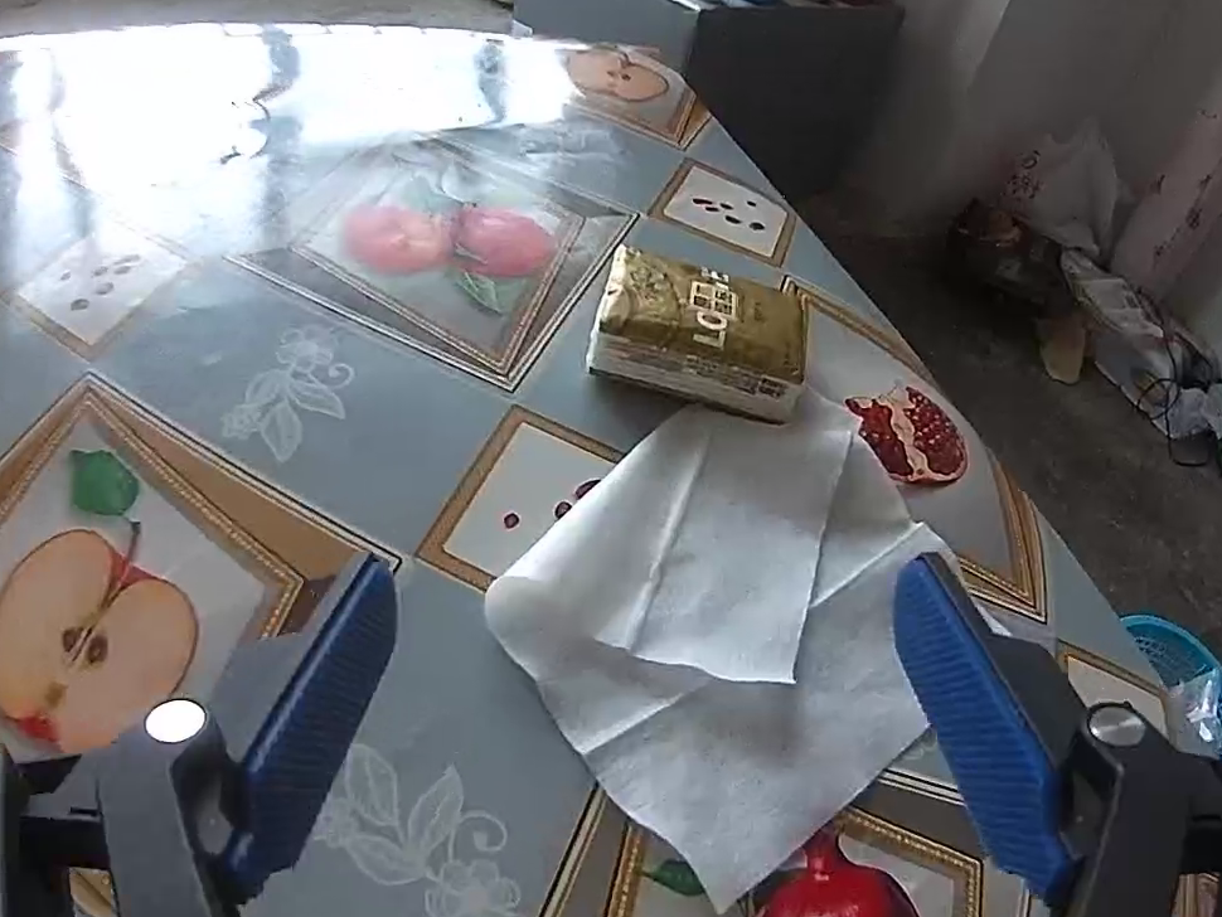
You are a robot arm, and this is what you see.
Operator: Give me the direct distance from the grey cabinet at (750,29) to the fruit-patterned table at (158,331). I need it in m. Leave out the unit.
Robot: 0.885
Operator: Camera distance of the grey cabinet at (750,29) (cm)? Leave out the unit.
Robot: 94.2
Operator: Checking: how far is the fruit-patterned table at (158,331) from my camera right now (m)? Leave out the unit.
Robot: 0.243
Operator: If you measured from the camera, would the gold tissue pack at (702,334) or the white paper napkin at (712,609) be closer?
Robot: white paper napkin
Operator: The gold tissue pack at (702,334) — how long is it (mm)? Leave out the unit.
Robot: 76
